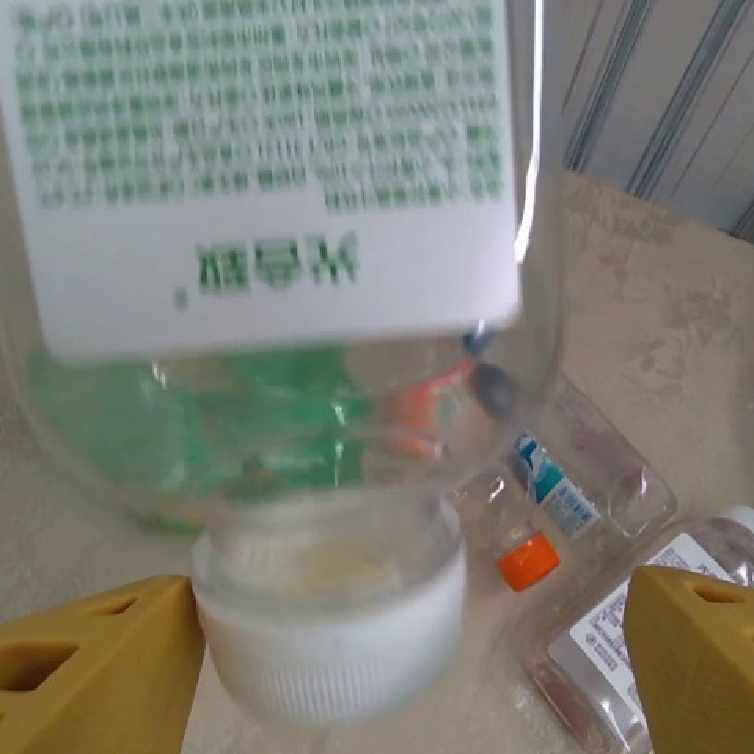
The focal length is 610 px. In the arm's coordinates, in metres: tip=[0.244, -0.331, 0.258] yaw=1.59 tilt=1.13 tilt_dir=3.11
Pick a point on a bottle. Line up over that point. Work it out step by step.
Bottle: pixel (578, 666)
Spot straight below the gripper: (408, 596)
Gap right in the picture ~ 0.109 m
Gap up in the picture ~ 0.041 m (measured parallel to the ground, though from here the point appears below the landing spot)
Picture right, in the arm's axes = (cos(yaw), sin(yaw)) = (cos(1.59), sin(1.59)) = (-0.019, 1.000)
Picture up, in the arm's axes = (-sin(yaw), cos(yaw)) = (-1.000, -0.019)
Move = gap right * picture right + gap up * picture up = 0.109 * (-0.019, 1.000) + 0.041 * (-1.000, -0.019) = (-0.043, 0.108) m
Target = tip + move = (0.244, -0.331) + (-0.043, 0.108) = (0.201, -0.223) m
Length of the move = sqrt((-0.043)**2 + 0.108**2) = 0.116 m
Lined up before the move (within 0.02 m)? 0.116 >= 0.02, so no
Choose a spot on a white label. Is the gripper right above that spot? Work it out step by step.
White label: pixel (244, 172)
Spot straight below the gripper: (408, 596)
Gap right in the picture ~ -0.024 m
Gap up in the picture ~ 0.022 m
Picture right, in the arm's axes = (cos(yaw), sin(yaw)) = (cos(1.59), sin(1.59)) = (-0.019, 1.000)
Picture up, in the arm's axes = (-sin(yaw), cos(yaw)) = (-1.000, -0.019)
Move = gap right * picture right + gap up * picture up = -0.024 * (-0.019, 1.000) + 0.022 * (-1.000, -0.019) = (-0.022, -0.024) m
Target = tip + move = (0.244, -0.331) + (-0.022, -0.024) = (0.222, -0.355) m
Length of the move = sqrt((-0.022)**2 + (-0.024)**2) = 0.033 m
Lined up (within 0.02 m)? 0.033 >= 0.02, so no
